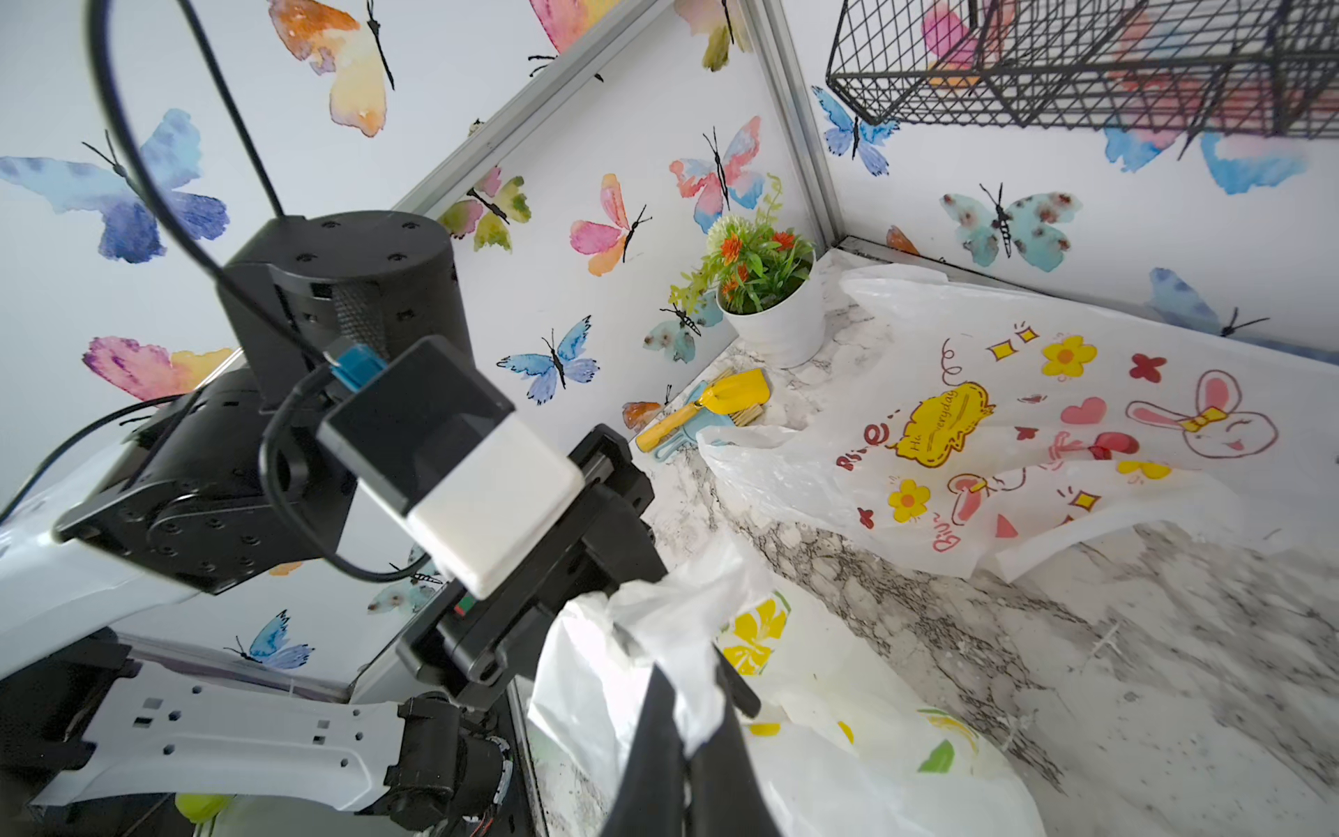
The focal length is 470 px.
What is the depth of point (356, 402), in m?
0.100
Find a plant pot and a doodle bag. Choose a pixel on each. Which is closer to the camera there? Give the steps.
Plant pot: at (783, 333), depth ≈ 57.1 cm
Doodle bag: at (1039, 423), depth ≈ 37.4 cm
Depths: 37.4 < 57.1
Closer: doodle bag
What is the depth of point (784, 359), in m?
0.615
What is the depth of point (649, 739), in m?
0.071
